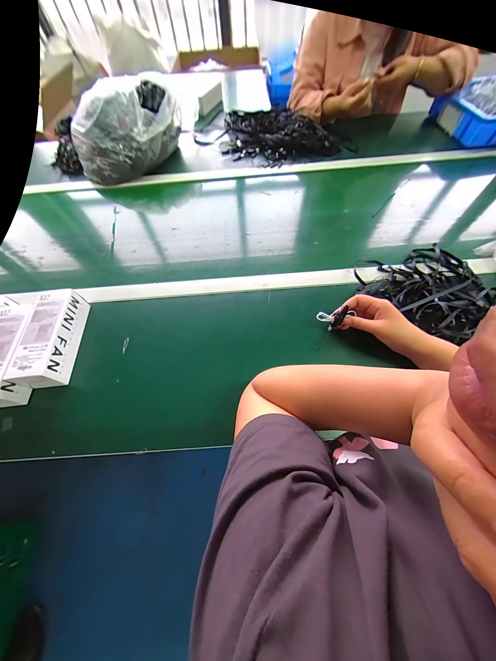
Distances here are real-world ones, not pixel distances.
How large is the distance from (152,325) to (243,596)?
41.4 cm

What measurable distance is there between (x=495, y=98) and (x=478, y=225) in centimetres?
60.3

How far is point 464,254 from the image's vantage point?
1.689 ft

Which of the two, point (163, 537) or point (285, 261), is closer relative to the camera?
point (285, 261)

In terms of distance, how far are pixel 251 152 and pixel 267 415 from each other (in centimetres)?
85.9

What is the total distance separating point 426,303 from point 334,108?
2.514 feet

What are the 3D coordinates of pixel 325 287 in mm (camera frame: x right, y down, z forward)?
(170, -93, 483)

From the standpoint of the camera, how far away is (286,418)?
233 mm

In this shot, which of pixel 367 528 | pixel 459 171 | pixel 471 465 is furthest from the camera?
pixel 459 171

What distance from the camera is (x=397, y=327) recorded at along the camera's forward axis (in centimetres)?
35.4

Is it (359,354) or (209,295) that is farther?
(209,295)

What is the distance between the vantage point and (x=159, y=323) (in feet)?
1.464

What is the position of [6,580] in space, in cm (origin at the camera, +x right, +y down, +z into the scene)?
(-83.9, 87.0, 76.8)

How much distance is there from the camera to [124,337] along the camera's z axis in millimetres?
443

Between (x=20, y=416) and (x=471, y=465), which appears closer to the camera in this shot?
(x=471, y=465)

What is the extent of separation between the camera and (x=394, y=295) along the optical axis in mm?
446

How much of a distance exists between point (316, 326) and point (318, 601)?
37.9cm

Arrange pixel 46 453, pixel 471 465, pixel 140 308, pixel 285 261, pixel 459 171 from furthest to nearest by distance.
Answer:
pixel 459 171
pixel 285 261
pixel 140 308
pixel 46 453
pixel 471 465

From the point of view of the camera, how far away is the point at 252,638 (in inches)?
3.28

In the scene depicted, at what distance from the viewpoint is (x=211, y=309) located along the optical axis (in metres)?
0.463

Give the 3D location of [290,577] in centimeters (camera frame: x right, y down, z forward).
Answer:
(1.9, 10.9, 9.7)

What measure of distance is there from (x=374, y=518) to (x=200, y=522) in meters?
1.098

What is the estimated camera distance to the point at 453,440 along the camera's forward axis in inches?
3.00
